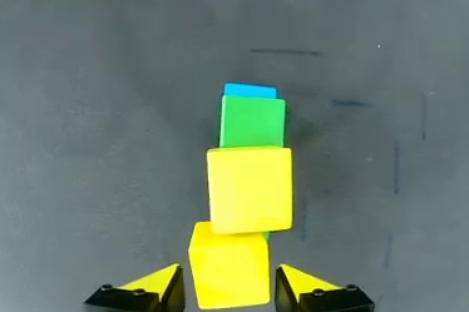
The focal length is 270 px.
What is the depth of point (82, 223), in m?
0.180
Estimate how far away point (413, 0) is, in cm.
16.6
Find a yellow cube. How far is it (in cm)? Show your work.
Pixel: (228, 263)
Opposite edges: (189, 265), (268, 265)
Size in pixels = 268 − 189 = 79 px
Actual size ≈ 3.0 cm
Distance = focal length × actual size ÷ size in pixels = 270 × 3.0 ÷ 79 = 10.3 cm
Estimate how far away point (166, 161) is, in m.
0.177
